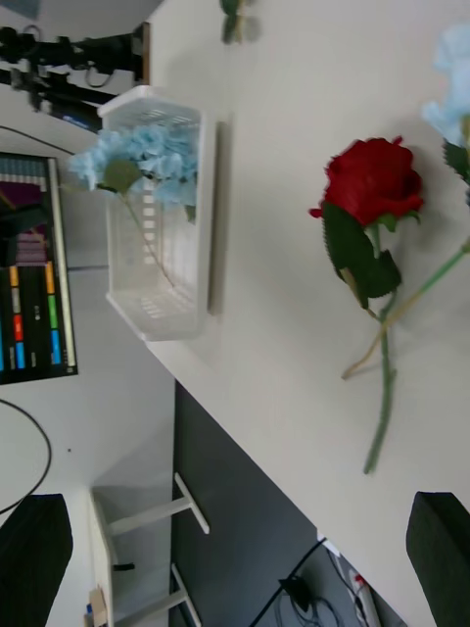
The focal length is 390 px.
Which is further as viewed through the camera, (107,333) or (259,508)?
(107,333)

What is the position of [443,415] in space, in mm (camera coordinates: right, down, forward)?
(174, 83, 313)

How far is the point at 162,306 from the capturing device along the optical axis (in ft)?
2.384

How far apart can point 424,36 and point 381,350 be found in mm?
253

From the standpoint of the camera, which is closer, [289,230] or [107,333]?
[289,230]

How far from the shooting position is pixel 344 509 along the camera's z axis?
42.7cm

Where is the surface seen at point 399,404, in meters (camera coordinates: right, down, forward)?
(0.154, 0.081, 0.347)

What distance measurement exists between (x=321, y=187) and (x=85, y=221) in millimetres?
2031

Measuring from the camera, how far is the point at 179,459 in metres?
3.069

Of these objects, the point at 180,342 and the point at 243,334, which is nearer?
the point at 243,334

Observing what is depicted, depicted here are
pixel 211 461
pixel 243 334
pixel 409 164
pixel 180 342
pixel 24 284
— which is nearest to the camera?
pixel 409 164

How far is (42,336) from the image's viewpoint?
1804 mm

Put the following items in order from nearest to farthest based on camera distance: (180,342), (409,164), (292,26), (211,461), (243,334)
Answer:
(409,164)
(292,26)
(243,334)
(180,342)
(211,461)

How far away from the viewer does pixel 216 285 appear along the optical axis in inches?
24.83

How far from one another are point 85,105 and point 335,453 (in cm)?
101.8

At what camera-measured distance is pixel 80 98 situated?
0.993m

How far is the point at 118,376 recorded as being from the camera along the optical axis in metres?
2.683

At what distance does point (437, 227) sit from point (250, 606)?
2691mm

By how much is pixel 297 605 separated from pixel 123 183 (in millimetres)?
2073

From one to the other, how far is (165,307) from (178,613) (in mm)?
3927

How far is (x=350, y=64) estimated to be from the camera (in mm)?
352

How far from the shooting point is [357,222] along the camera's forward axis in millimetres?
310

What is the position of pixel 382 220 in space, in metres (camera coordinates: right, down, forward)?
(0.118, -0.073, 0.297)
